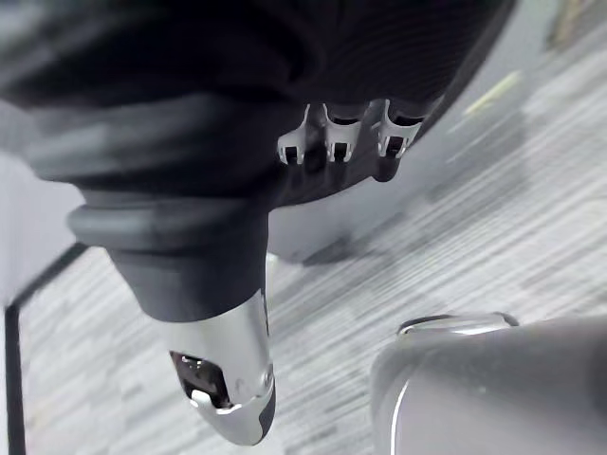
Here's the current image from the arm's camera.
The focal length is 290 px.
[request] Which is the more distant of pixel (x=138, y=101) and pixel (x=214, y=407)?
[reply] Pixel (x=214, y=407).
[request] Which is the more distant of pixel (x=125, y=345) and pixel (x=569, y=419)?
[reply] Pixel (x=125, y=345).
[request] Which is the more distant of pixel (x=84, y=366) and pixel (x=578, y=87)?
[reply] Pixel (x=84, y=366).
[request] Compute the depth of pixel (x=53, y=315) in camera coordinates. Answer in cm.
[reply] 111.7 centimetres.
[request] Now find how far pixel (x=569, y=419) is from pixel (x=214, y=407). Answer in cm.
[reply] 18.6 centimetres.
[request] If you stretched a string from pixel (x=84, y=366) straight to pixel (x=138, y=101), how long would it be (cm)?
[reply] 122.6 centimetres.
